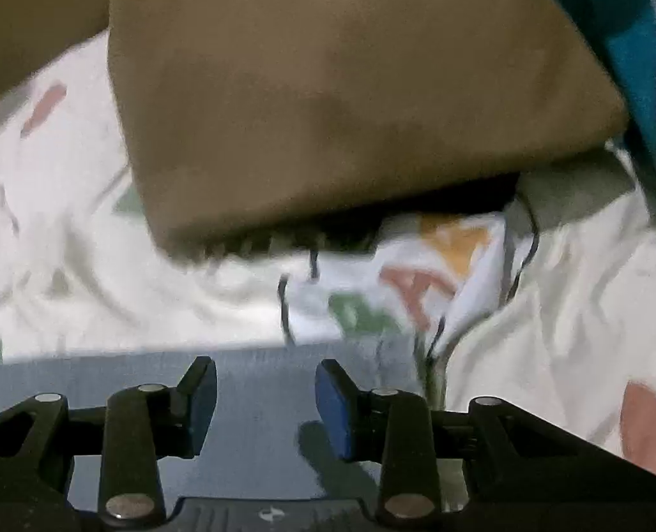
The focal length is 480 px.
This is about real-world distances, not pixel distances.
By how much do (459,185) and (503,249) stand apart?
0.04 metres

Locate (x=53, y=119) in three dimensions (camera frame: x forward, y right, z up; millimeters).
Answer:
(412, -282, 154)

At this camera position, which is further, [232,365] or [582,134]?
[232,365]

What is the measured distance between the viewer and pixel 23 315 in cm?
29.4

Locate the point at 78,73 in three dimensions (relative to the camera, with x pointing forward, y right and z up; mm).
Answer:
(439, -274, 217)

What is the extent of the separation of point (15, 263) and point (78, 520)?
1.152 ft

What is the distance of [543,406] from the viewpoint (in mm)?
199

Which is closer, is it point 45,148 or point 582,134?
point 582,134

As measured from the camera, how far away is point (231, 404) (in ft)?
0.74

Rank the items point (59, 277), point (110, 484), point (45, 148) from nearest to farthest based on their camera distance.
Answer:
point (110, 484), point (59, 277), point (45, 148)

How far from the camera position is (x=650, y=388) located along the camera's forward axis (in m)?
0.19

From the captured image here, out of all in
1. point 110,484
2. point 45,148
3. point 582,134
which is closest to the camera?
point 110,484

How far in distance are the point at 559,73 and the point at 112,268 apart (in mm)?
288

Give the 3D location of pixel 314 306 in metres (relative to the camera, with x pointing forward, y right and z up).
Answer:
(0.244, -0.007, -0.021)

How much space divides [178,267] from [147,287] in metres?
0.02

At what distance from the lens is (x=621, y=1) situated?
16.2 centimetres

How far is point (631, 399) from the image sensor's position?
7.43 inches

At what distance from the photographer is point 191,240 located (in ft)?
0.83

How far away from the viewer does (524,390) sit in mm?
205

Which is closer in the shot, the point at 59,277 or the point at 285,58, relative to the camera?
the point at 285,58

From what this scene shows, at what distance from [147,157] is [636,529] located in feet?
0.88

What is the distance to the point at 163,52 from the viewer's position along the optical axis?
0.806 feet

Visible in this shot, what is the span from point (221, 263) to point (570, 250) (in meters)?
0.19
